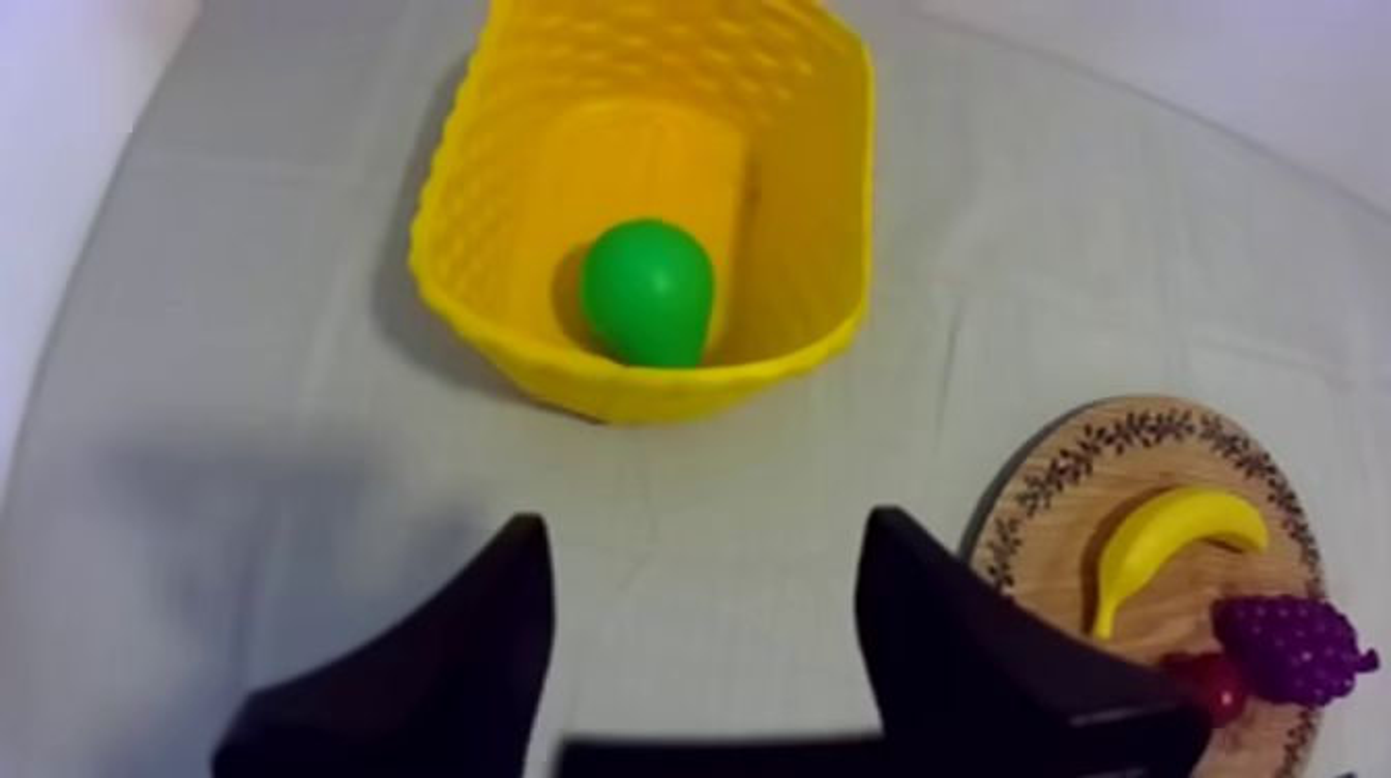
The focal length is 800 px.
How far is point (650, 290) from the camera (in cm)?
38.2
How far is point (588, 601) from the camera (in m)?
0.39
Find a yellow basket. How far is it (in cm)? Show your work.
Location: (475, 195)
Edge pixels: (417, 212), (870, 212)
Size in pixels = 870 - 417 = 453 px
True size ≈ 19.6 cm
Distance from the camera = focal length * true size / size in pixels = 800 * 19.6 / 453 = 34.6 cm
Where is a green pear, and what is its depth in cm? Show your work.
Location: (648, 292)
Edge pixels: (580, 292), (715, 292)
Size in pixels = 715 - 580 = 135 px
True size ≈ 6.7 cm
Distance from the camera = focal length * true size / size in pixels = 800 * 6.7 / 135 = 39.7 cm
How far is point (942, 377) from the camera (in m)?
0.46
